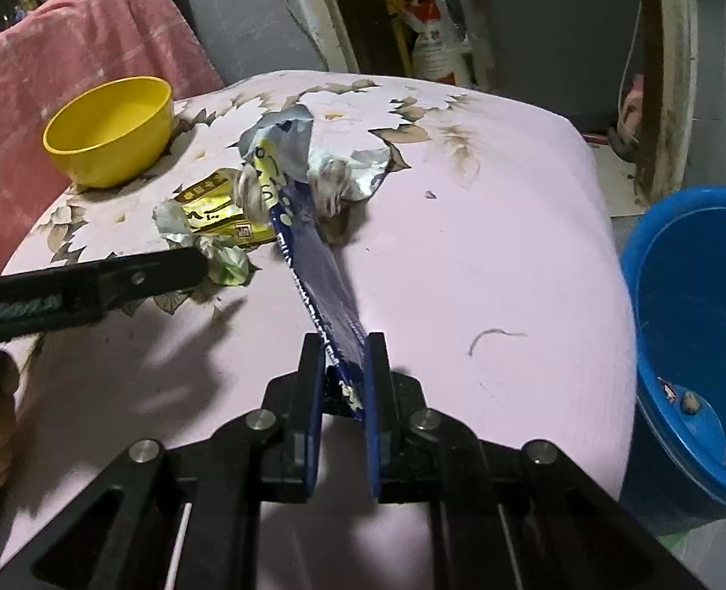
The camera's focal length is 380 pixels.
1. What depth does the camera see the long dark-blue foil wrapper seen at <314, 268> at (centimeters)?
Roughly 13.9 centimeters from the viewpoint.
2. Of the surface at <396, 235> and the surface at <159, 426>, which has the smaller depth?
Going with the surface at <159, 426>.
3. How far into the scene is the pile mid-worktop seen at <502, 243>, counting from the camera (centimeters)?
I'd estimate 17.3 centimeters.
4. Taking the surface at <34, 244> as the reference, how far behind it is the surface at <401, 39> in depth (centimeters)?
102.1 centimeters more distance.
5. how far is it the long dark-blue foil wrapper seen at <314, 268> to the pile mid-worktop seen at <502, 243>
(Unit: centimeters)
Somewhere around 9.3 centimeters.
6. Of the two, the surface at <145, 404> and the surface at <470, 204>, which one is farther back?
The surface at <470, 204>, it's more distant.
